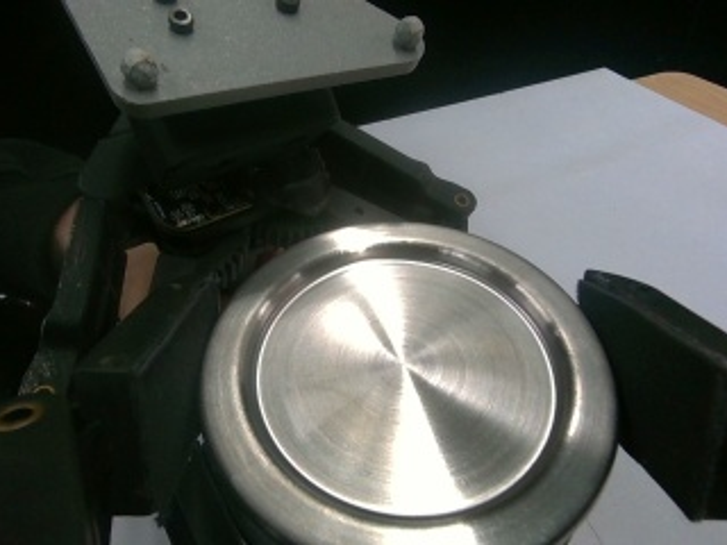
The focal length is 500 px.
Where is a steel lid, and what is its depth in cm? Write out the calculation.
Position in the image: (410, 403)
Endpoints: (205, 383), (609, 383)
Size in the image = 609 - 205 = 404 px
Real size ≈ 6.3 cm
Distance = focal length × real size / size in the image = 500 × 6.3 / 404 = 7.8 cm
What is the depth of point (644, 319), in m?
0.08
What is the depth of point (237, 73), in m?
0.09
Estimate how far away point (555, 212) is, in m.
0.36
